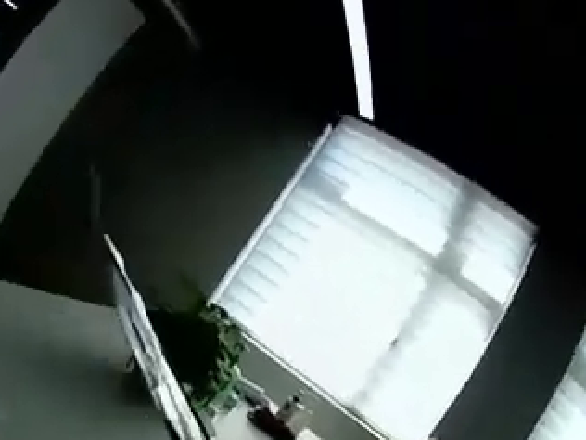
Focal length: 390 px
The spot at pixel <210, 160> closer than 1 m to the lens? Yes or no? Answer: No
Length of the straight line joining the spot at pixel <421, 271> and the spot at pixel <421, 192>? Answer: 0.57 m
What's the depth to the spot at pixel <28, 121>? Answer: 2.36 m
